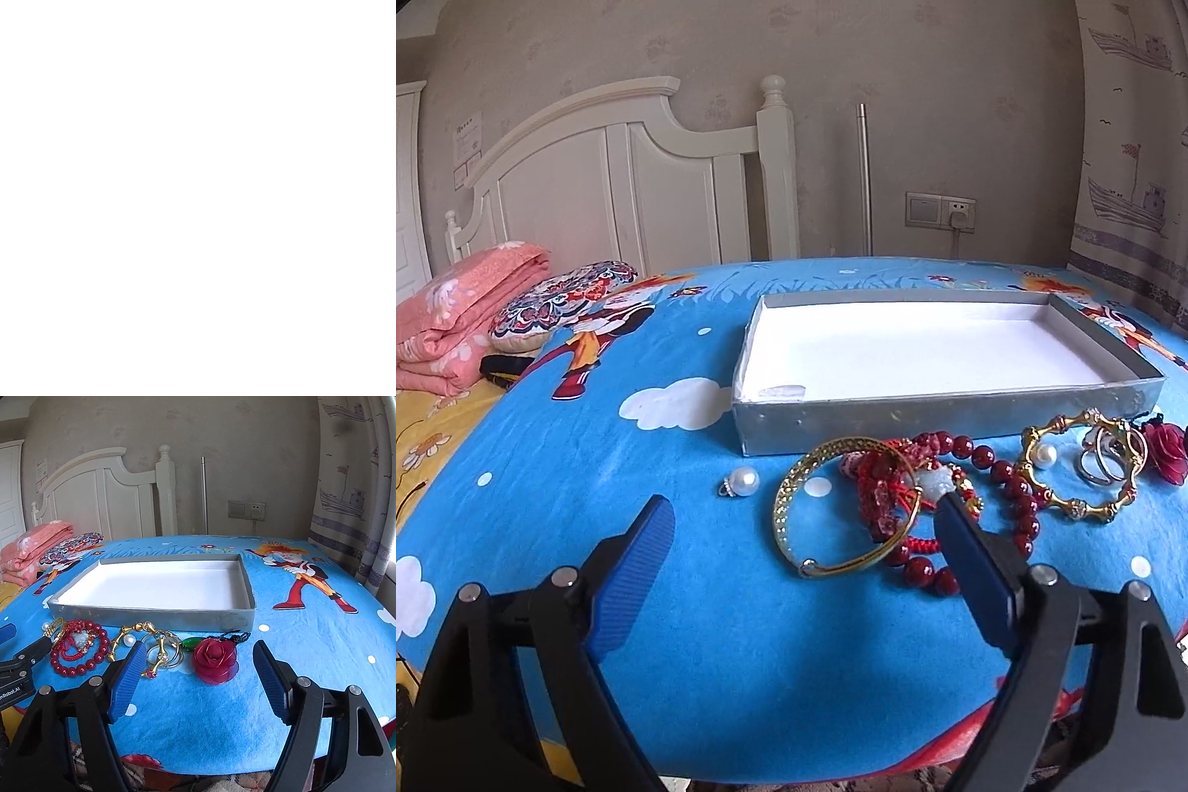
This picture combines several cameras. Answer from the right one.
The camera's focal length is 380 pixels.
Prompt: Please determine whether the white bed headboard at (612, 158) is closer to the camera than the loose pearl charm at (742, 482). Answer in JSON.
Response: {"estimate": false}

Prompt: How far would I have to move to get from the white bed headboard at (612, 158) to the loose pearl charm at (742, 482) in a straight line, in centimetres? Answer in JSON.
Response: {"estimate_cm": 105.2}

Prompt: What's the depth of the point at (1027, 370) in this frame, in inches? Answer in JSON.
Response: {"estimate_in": 9.4}

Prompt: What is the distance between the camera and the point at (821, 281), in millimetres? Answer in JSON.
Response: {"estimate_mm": 451}

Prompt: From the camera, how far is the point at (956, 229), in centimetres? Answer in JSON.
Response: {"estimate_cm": 78.8}

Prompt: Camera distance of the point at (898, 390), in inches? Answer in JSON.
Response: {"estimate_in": 9.0}

